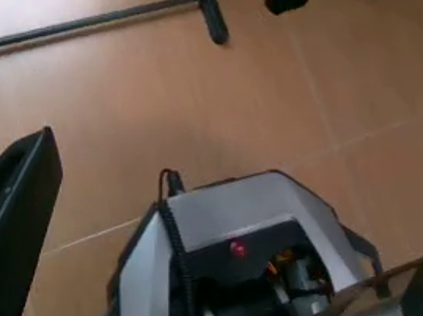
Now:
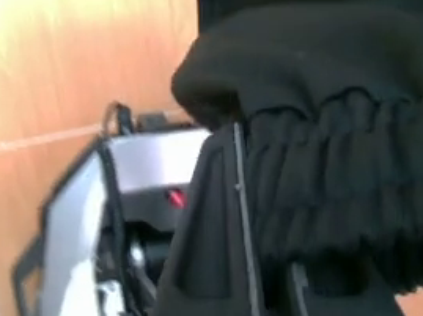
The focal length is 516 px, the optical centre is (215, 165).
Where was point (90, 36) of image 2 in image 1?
[128, 135]
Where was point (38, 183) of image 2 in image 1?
[98, 277]
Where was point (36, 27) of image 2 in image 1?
[81, 134]
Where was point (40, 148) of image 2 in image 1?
[96, 243]
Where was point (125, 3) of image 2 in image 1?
[154, 104]
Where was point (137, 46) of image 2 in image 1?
[170, 138]
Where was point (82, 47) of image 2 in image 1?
[123, 146]
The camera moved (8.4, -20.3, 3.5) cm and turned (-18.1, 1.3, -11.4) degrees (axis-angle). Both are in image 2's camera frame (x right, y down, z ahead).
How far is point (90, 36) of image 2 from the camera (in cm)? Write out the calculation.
Same point in image 1: (128, 135)
Lens distortion: small
Corrected for the turn = (128, 135) rotated by (18.1, -1.3, 11.4) degrees = (134, -57)
Shift in y = -57 - 36 = -93 px
Pixels from centre = -57 - 165 = -222 px
Depth = (focal length * move down - pixels from centre * move ahead) / shift = (516 * (-20.3) - (-222) * 3.5) / (-93) = (-10474.8 - (-777)) / (-93) = -9697.8 / (-93) = 104.3 cm
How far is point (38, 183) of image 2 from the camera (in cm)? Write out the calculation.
Same point in image 1: (98, 277)
Lens distortion: small
Corrected for the turn = (98, 277) rotated by (18.1, -1.3, 11.4) degrees = (83, 87)
Shift in y = 87 - 183 = -96 px
Pixels from centre = 87 - 165 = -78 px
Depth = (focal length * move down - pixels from centre * move ahead) / shift = (516 * (-20.3) - (-78) * 3.5) / (-96) = (-10474.8 - (-273)) / (-96) = -10201.8 / (-96) = 106.3 cm
